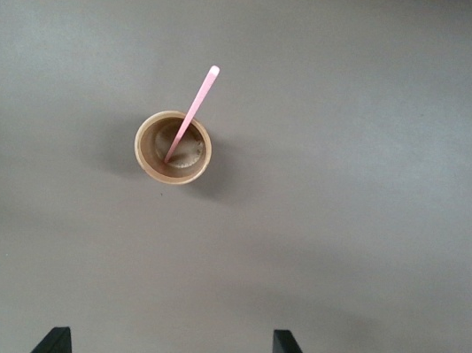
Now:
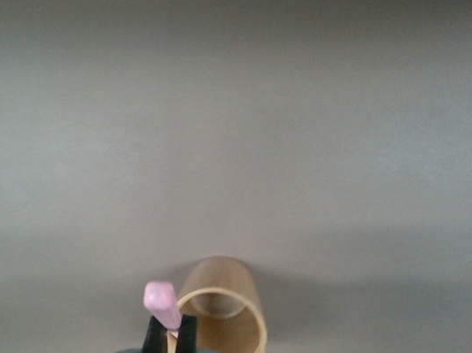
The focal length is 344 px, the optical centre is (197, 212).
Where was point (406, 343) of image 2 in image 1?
[302, 224]
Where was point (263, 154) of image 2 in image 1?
[246, 45]
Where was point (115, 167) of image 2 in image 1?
[122, 15]
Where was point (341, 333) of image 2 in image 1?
[260, 204]
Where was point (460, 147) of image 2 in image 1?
[388, 88]
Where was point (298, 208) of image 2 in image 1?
[259, 98]
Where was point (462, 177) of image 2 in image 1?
[382, 112]
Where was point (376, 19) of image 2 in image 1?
out of view
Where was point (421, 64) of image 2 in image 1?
[385, 12]
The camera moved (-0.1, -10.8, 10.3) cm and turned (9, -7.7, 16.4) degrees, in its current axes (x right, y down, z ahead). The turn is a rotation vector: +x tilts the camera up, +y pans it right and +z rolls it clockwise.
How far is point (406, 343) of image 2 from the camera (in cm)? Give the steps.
Match in image 1: (302, 224)
Lens distortion: small
Corrected for the turn = (302, 224) rotated by (-9, 7.7, -16.4) degrees = (363, 241)
Disparity in y = 241 − 343 = -102 px
Pixels from centre = 241 − 212 = 29 px
Depth = (focal length × move down − pixels from centre × move ahead) / disparity = (344 × (-10.8) − 29 × 10.3) / (-102) = (-3715.2 − 298.7) / (-102) = -4013.9 / (-102) = 39.4 cm
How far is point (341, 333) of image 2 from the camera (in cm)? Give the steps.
Match in image 1: (260, 204)
Lens distortion: small
Corrected for the turn = (260, 204) rotated by (-9, 7.7, -16.4) degrees = (312, 233)
Disparity in y = 233 − 333 = -100 px
Pixels from centre = 233 − 212 = 21 px
Depth = (focal length × move down − pixels from centre × move ahead) / disparity = (344 × (-10.8) − 21 × 10.3) / (-100) = (-3715.2 − 216.3) / (-100) = -3931.5 / (-100) = 39.3 cm
